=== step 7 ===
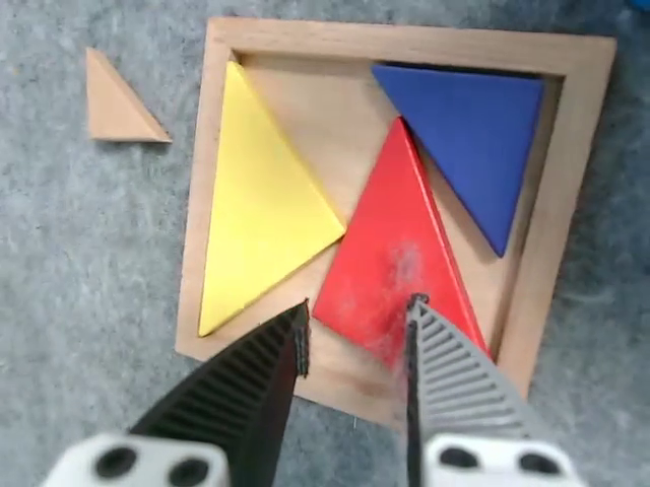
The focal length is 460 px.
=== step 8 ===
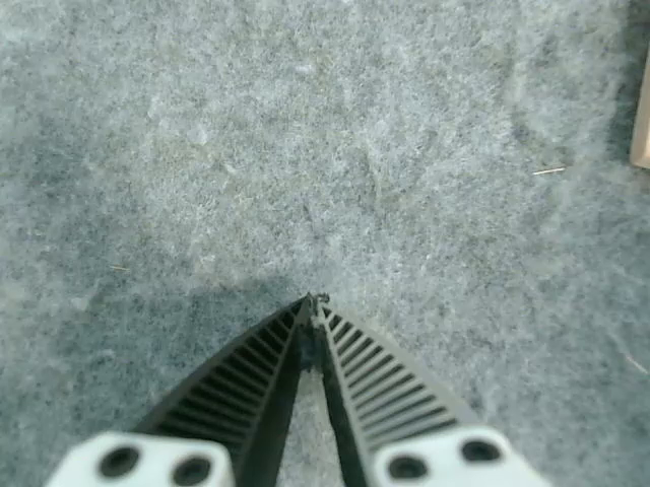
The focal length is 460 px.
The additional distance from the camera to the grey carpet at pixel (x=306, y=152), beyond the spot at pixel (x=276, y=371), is 1.6 inches.
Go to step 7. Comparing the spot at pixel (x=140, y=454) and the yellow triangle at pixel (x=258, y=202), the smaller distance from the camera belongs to the spot at pixel (x=140, y=454).
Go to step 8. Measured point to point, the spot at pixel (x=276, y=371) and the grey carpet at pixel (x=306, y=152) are 2.7 inches apart.
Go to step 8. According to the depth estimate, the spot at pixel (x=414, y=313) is 5.1 inches from the camera.
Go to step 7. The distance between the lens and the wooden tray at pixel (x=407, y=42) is 5.2 inches.
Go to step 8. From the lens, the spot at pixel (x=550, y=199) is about 5.1 inches away.
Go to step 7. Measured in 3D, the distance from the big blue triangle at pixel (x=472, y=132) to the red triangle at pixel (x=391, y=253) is 1.6 inches.
